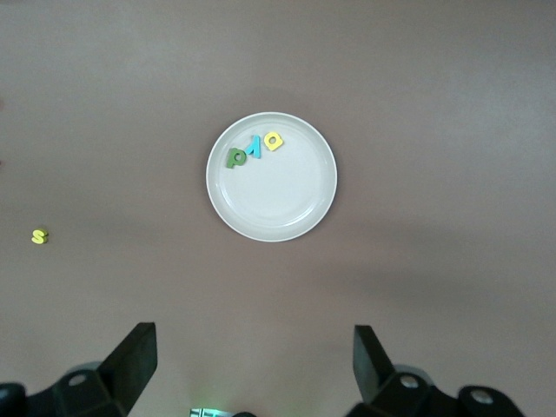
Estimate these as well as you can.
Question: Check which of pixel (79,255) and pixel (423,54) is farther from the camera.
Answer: Pixel (79,255)

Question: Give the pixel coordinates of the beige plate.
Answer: (279,204)

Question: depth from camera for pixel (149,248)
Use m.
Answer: About 0.572 m

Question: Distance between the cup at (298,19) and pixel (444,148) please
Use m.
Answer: I don't see the cup anywhere in the frame.

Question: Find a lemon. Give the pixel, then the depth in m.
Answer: This image doesn't seem to have a lemon in it.

